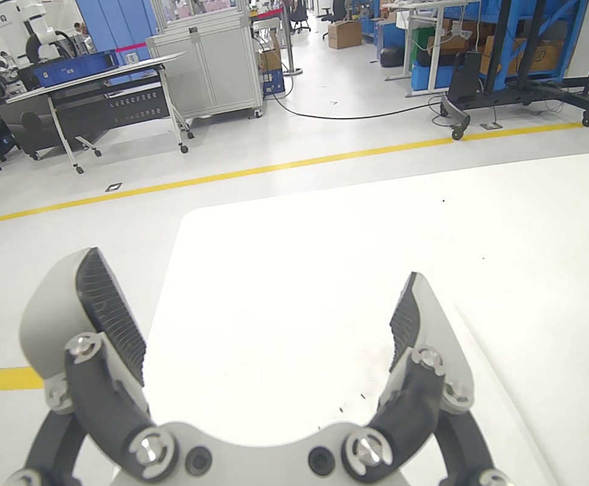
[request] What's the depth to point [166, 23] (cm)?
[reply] 246 centimetres
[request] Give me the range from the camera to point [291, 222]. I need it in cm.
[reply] 45 centimetres
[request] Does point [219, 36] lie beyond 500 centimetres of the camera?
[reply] no
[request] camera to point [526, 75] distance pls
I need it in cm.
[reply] 219 centimetres
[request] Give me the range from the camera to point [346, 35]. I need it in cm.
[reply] 547 centimetres
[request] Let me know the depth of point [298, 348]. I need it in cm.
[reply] 30 centimetres
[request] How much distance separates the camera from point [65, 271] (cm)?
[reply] 9 centimetres
